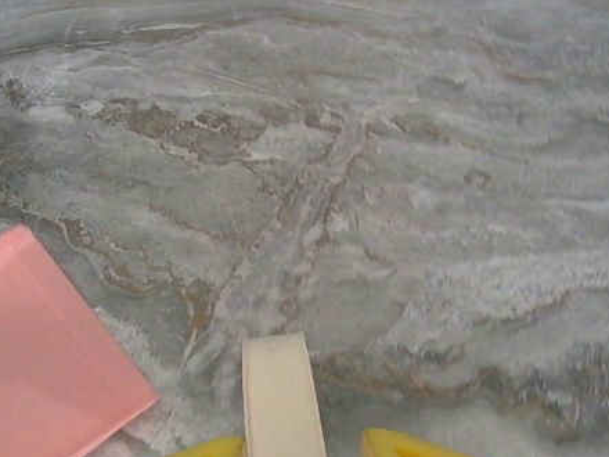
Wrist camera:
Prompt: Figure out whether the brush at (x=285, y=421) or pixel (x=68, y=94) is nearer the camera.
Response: the brush at (x=285, y=421)

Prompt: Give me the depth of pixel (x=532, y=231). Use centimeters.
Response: 30.0 cm

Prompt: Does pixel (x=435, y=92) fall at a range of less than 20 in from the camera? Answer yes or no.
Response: yes

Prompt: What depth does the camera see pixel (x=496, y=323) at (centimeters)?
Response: 27.3 cm

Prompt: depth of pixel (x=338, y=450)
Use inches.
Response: 9.7 in

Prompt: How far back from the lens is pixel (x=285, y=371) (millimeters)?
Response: 166 mm

